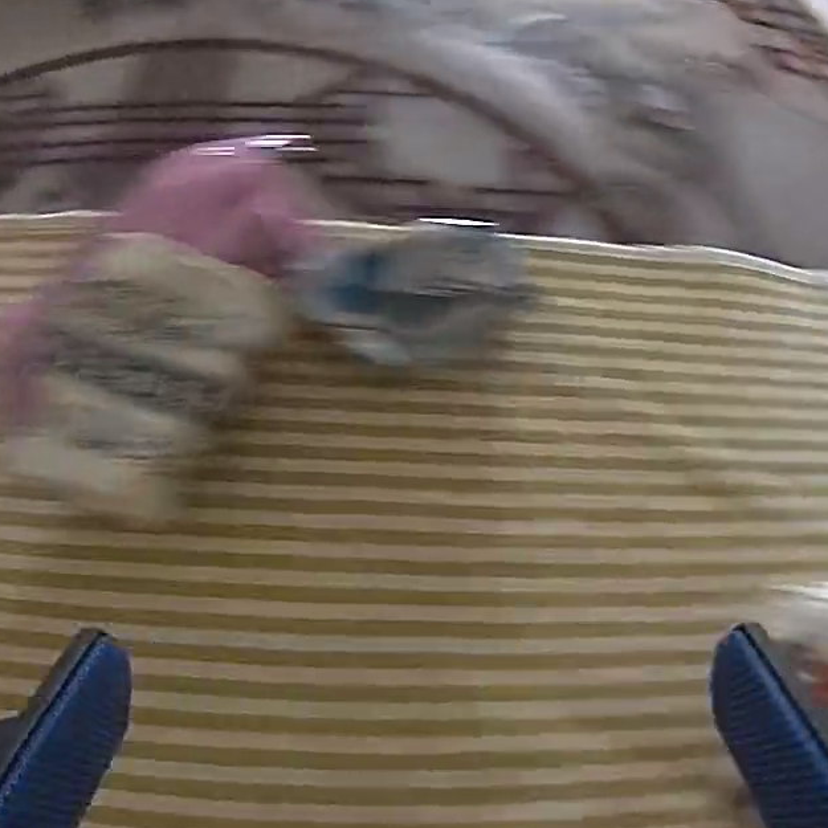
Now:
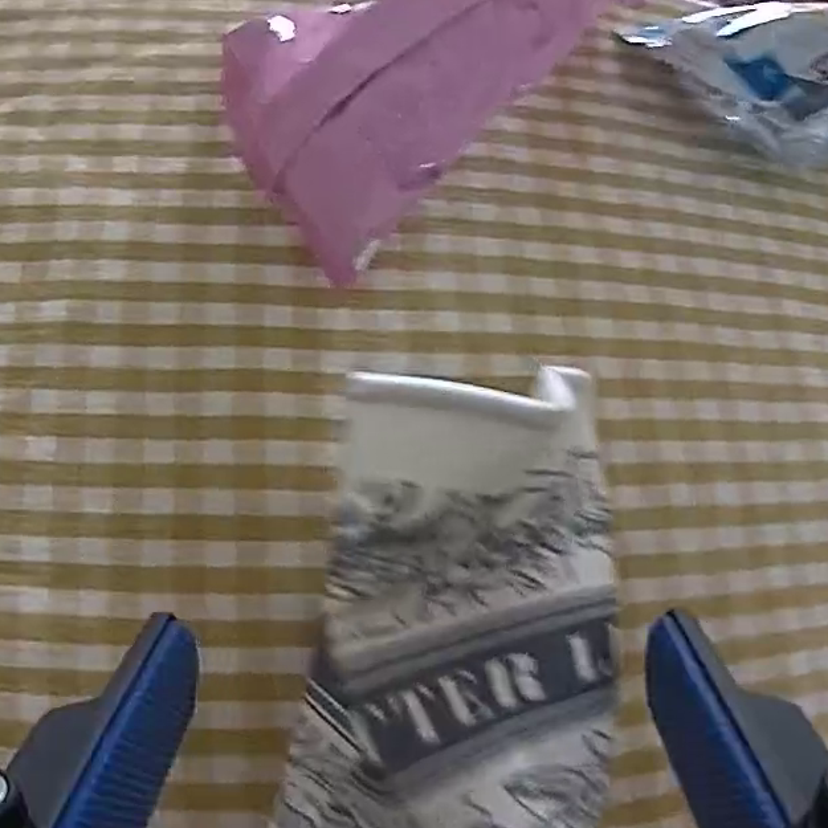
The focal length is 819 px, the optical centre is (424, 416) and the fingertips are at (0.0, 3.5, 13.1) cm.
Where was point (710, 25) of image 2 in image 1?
[325, 264]
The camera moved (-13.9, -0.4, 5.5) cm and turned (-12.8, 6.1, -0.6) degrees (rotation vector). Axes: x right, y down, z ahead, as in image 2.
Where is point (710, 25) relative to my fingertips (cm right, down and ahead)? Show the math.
Same point in image 1: (325, 264)
Lens distortion: too large to triangulate
Estimated depth ≈ 19.5 cm
Right of the camera ≈ 7.8 cm
Down from the camera ≈ -10.7 cm
From the fingertips = (right, down, depth) - fingertips = (7.8, -10.7, 19.5) - (0.0, 3.5, 13.1) = (7.8, -14.2, 6.4) cm
Would the fingertips close on that exact spot? no
